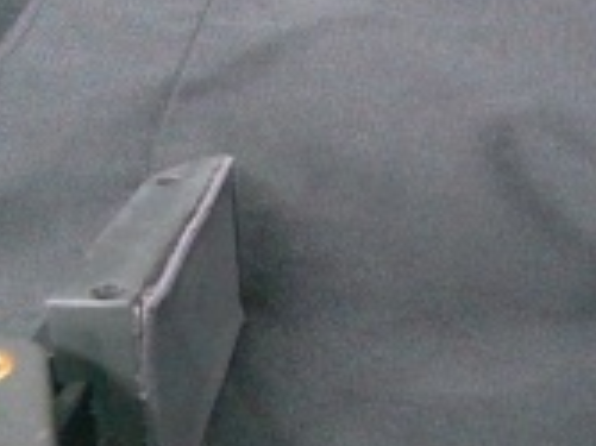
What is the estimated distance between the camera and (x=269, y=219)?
111 mm

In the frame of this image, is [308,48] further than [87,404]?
Yes

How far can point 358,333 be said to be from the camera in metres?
0.10

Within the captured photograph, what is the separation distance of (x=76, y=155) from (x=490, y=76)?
65 millimetres

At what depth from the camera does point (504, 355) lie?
9.9 cm

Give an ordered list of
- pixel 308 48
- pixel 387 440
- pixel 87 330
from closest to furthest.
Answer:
pixel 87 330, pixel 387 440, pixel 308 48

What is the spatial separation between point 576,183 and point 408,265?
0.03 m

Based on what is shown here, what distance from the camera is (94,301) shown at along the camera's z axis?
70 millimetres

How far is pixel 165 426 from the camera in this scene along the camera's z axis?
0.07 meters

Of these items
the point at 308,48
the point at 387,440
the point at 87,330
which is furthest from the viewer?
the point at 308,48

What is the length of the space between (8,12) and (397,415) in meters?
0.10

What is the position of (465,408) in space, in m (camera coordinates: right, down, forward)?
(0.021, 0.023, 0.097)

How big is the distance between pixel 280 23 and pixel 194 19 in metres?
0.01

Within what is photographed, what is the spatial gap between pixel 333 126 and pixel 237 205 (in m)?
0.02

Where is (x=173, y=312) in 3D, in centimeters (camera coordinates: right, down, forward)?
(-1.1, 0.8, 7.6)

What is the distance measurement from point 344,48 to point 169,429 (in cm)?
7.3

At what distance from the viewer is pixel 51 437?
0.196 feet

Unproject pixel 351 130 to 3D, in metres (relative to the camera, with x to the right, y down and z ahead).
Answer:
(0.008, -0.014, 0.117)

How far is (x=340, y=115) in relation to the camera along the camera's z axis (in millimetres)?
118

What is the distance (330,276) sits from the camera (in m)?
0.11

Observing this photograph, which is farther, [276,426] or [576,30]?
[576,30]

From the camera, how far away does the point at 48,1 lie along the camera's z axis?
14.1 cm

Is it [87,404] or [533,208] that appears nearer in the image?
[87,404]
